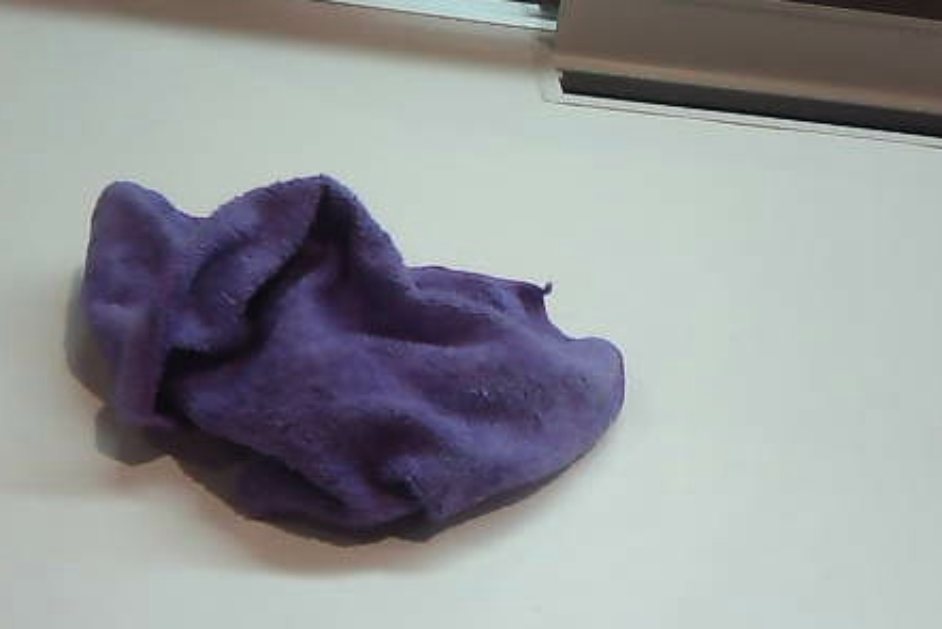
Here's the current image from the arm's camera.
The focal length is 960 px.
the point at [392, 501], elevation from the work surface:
17 millimetres
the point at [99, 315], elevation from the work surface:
29 millimetres
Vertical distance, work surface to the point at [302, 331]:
50 millimetres
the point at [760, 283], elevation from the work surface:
0 millimetres
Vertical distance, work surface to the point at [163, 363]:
35 millimetres
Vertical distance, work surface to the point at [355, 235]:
64 millimetres
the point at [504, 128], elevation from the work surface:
0 millimetres
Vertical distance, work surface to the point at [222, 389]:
32 millimetres
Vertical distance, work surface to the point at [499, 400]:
33 millimetres
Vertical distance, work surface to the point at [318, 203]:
72 millimetres
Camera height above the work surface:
223 millimetres
